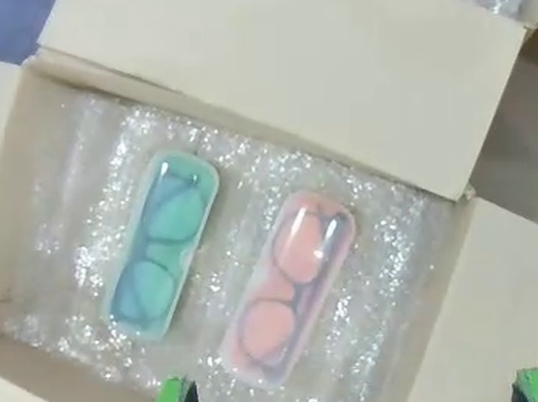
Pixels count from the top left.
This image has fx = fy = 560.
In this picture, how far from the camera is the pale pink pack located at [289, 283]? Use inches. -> 18.0 inches.
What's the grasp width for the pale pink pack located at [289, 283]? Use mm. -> 61 millimetres.
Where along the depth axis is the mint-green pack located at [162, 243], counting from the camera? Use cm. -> 46.1 centimetres.
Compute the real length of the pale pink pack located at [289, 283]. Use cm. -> 16.9 centimetres.
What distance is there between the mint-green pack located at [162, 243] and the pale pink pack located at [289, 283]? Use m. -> 0.116 metres.
